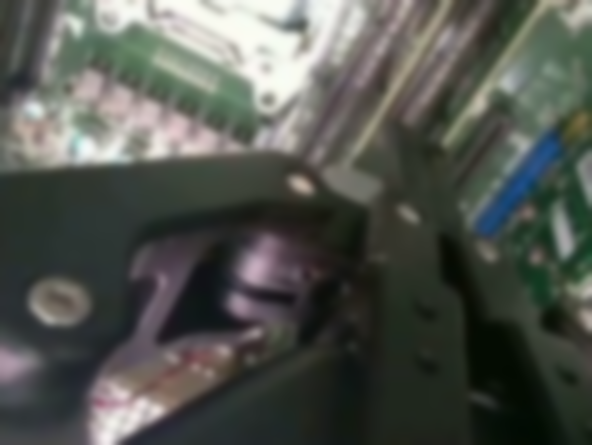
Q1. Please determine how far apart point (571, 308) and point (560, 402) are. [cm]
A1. Around 3.7 centimetres.

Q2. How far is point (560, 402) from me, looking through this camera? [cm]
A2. 8.9 centimetres, roughly.

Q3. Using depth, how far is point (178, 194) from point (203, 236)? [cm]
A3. Estimated: 0.7 centimetres.

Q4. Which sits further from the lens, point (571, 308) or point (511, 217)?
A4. Farther: point (511, 217)

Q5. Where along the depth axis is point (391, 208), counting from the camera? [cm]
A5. Looks like 13.0 centimetres.

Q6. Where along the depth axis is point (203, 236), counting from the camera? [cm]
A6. Maybe 10.3 centimetres.

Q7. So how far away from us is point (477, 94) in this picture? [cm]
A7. It's roughly 22.0 centimetres from the lens.

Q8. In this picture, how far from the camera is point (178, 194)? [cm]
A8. 10.1 centimetres.

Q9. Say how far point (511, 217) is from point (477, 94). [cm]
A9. Looks like 4.2 centimetres.

